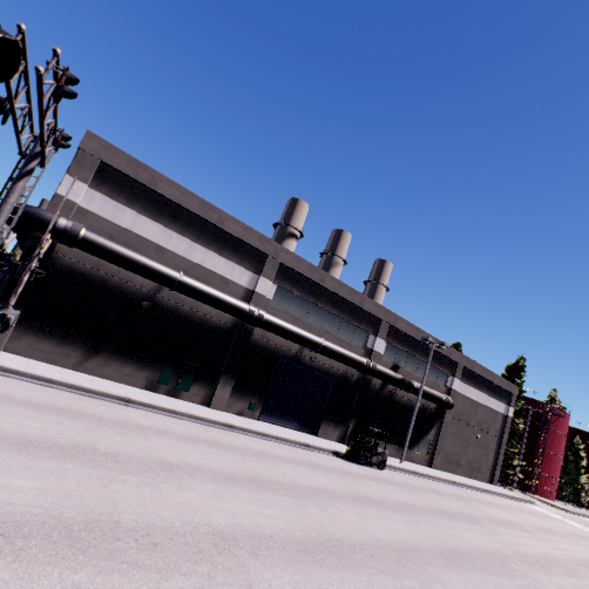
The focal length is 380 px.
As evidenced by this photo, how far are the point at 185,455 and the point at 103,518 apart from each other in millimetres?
5350

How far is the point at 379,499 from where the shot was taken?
14.1 meters

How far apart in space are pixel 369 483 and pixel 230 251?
14.8 m

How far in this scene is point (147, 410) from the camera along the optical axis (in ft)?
53.0

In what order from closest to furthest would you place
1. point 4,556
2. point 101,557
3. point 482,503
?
1. point 4,556
2. point 101,557
3. point 482,503

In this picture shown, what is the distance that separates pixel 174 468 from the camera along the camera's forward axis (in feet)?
31.8

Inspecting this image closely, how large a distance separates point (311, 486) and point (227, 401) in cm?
1085

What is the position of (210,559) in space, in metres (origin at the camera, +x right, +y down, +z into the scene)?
(-1.32, 4.20, 5.82)

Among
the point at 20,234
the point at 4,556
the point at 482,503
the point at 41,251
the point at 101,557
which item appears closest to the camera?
the point at 4,556

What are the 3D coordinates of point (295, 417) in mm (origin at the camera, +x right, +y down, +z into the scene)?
(94, 8502, 25453)

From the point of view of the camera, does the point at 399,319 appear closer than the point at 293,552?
No

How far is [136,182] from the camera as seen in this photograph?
2038cm

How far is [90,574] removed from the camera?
181 inches

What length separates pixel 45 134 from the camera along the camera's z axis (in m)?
13.3

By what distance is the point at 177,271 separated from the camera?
2015 centimetres

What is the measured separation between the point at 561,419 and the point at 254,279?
51622 millimetres

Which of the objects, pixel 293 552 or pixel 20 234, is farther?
pixel 20 234

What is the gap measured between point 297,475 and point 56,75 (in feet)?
48.1

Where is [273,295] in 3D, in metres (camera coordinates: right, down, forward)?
(-1.28, 0.12, 24.65)

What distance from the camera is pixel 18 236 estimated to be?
21.1 metres

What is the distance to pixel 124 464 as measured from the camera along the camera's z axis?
885cm

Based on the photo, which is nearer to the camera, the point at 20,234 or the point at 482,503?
the point at 20,234

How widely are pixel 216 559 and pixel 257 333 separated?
18.1 m
